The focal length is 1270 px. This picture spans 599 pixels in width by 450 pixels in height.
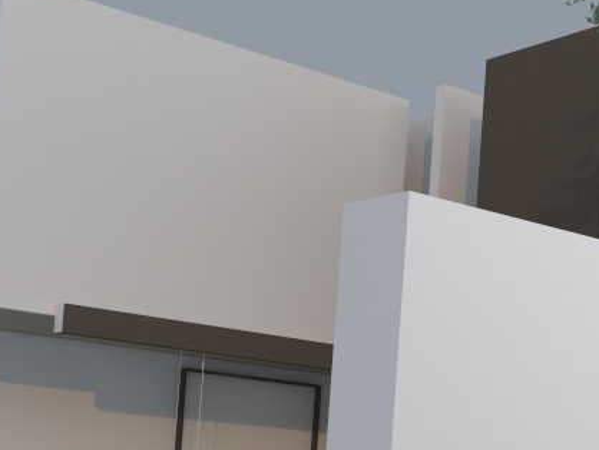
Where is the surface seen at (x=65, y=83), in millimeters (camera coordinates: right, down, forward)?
(-2466, -1468, 13631)

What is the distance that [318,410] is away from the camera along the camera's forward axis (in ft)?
49.4

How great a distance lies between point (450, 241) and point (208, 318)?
841 cm

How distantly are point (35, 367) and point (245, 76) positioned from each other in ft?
14.2

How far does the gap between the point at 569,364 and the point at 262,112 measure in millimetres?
8962

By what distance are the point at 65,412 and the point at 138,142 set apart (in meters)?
3.07

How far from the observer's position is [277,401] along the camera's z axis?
14792 mm

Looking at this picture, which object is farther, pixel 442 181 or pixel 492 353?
pixel 442 181

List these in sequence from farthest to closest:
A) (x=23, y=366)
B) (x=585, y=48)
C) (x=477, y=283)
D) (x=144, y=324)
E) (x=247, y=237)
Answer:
(x=247, y=237) → (x=585, y=48) → (x=23, y=366) → (x=144, y=324) → (x=477, y=283)

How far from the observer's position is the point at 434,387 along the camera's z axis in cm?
604

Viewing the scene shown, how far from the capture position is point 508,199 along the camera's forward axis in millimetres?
14220

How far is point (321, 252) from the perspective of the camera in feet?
50.8

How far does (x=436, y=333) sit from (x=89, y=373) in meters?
7.90

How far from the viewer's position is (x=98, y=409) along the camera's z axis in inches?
527

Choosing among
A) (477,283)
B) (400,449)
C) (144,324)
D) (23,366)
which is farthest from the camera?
(23,366)

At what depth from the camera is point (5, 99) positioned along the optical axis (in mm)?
13180

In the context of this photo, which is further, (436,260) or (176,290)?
(176,290)

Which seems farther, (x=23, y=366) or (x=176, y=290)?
(x=176, y=290)

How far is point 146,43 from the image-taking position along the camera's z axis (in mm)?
14308

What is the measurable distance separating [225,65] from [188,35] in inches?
22.3

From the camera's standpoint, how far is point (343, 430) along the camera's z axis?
6138 millimetres

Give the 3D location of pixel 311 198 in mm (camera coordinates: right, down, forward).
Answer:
(145, -311, 15473)

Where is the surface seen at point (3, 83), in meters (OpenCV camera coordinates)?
(-3.02, -1.42, 13.19)
